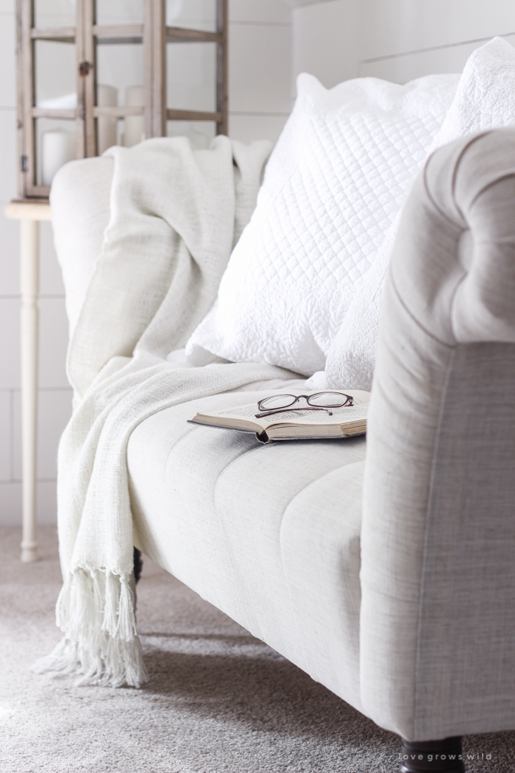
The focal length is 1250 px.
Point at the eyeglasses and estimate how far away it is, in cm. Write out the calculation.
Location: (310, 399)
Edges: (258, 406), (352, 399)
Span in the image = sqrt((352 - 258)^2 + (406 - 399)^2) = 94 px
True span ≈ 12.5 cm
Depth = focal length * true span / span in the image = 1250 * 12.5 / 94 = 166.2 cm
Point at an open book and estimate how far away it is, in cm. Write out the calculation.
Location: (293, 420)
Edges: (189, 422), (365, 417)
Span in the image = sqrt((365 - 189)^2 + (422 - 417)^2) = 176 px
True span ≈ 21.9 cm
Depth = focal length * true span / span in the image = 1250 * 21.9 / 176 = 155.5 cm
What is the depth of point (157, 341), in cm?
224.5
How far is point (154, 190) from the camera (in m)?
2.31
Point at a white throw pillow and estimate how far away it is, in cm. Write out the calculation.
Location: (321, 218)
Edges: (240, 359), (418, 79)
Span in the image = sqrt((418 - 240)^2 + (359 - 79)^2) = 332 px
True span ≈ 55.0 cm
Depth = focal length * true span / span in the image = 1250 * 55.0 / 332 = 207.1 cm
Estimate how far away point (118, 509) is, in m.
1.83
